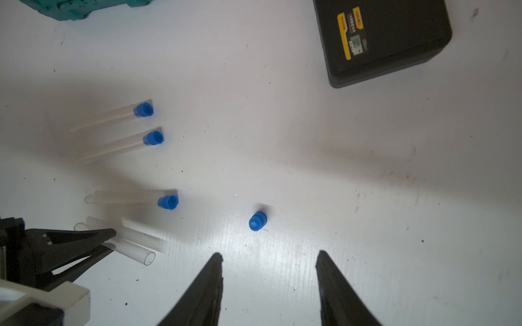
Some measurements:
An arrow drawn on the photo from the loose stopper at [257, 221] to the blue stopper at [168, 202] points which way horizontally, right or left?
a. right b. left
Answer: b. left
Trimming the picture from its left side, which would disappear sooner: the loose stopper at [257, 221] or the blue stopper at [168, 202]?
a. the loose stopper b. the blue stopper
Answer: b. the blue stopper
